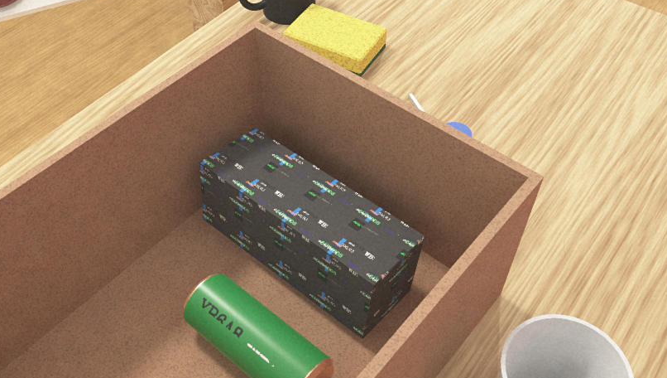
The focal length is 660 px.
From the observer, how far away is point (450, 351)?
22.01 inches

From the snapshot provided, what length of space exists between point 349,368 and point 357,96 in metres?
0.235

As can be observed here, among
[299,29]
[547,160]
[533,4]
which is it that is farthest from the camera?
[533,4]

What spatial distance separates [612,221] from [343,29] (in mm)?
394

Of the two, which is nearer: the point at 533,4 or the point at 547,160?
the point at 547,160

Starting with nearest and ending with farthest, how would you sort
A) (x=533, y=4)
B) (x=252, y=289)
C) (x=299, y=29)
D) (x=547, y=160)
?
(x=252, y=289) → (x=547, y=160) → (x=299, y=29) → (x=533, y=4)

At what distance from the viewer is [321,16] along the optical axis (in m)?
0.848

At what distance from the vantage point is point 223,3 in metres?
1.719

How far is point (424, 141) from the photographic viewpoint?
21.34 inches

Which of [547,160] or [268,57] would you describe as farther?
[547,160]

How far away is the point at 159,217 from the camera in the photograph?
63.6 centimetres

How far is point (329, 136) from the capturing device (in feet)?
2.077

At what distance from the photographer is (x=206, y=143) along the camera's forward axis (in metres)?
0.636

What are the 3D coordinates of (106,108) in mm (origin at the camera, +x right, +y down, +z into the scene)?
(-271, -96, 785)

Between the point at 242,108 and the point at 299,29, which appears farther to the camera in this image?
the point at 299,29

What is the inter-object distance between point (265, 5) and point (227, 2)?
2.989 ft

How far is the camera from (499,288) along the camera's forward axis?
1.950ft

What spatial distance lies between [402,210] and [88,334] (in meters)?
0.310

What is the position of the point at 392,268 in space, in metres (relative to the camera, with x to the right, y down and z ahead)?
(0.049, 0.065, 0.539)

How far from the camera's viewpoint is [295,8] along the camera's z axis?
2.847 ft

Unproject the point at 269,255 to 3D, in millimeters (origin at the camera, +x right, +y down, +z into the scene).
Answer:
(-59, 62, 610)

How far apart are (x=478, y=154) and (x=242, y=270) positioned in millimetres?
259

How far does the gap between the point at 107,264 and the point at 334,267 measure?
0.221m
